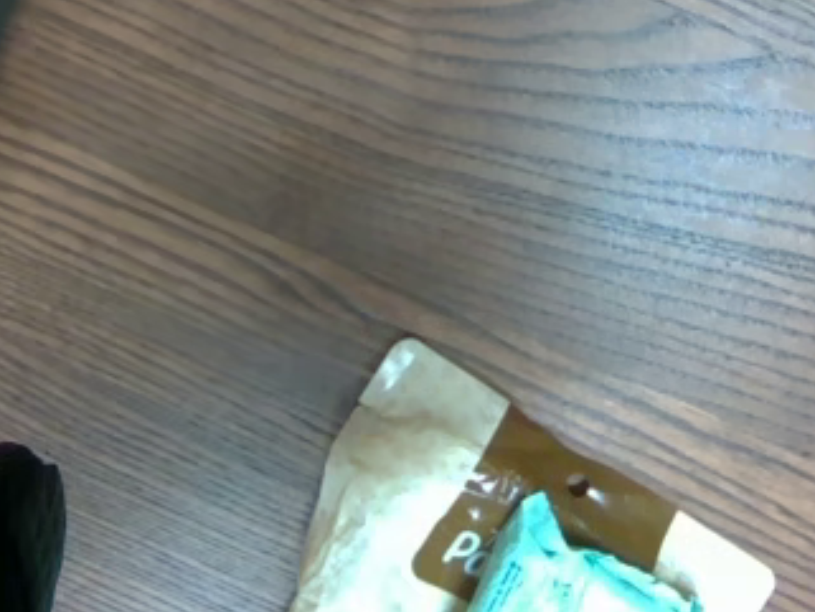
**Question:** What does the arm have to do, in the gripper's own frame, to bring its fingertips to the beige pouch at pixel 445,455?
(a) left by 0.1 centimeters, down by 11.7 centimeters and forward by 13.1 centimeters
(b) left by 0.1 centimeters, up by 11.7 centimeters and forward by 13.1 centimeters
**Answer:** a

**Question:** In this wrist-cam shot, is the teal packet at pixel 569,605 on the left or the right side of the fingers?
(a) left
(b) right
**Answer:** b

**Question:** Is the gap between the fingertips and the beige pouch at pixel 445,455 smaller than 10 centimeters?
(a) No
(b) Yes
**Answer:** a

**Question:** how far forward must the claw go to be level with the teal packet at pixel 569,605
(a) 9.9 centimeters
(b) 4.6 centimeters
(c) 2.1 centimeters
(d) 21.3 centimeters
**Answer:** a

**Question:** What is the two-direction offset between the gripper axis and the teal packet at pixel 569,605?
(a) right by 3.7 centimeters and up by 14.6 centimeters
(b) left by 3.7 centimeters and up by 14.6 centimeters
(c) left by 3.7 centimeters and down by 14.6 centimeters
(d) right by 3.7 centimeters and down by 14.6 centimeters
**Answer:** d

